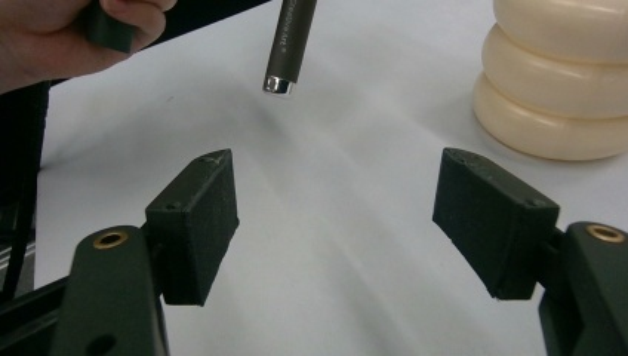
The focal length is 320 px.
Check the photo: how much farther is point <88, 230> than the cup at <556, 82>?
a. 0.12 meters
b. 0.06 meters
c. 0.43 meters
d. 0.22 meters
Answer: b. 0.06 meters
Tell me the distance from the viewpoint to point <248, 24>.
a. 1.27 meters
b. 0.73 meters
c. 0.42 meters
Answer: c. 0.42 meters
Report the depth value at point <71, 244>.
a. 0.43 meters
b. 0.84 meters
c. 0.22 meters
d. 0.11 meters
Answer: c. 0.22 meters
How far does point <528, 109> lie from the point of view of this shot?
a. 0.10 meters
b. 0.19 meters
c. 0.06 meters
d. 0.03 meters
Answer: b. 0.19 meters
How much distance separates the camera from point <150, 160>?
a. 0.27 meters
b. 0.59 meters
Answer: a. 0.27 meters
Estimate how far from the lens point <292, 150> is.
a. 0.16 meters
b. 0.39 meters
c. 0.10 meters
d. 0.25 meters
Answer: d. 0.25 meters
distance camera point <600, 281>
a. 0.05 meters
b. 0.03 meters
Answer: a. 0.05 meters
